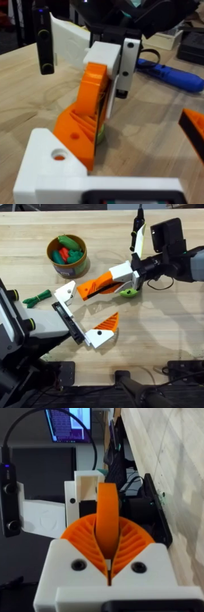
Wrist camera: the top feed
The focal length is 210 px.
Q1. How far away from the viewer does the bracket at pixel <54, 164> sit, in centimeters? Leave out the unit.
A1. 7.7

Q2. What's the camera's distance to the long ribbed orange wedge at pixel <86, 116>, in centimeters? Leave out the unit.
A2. 12.6

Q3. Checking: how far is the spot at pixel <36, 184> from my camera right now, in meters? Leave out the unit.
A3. 0.066

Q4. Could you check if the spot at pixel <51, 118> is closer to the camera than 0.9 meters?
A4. Yep.

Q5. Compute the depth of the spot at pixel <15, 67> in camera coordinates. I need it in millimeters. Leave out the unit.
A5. 577

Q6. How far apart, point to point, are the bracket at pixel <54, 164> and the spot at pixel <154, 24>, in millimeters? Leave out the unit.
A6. 272

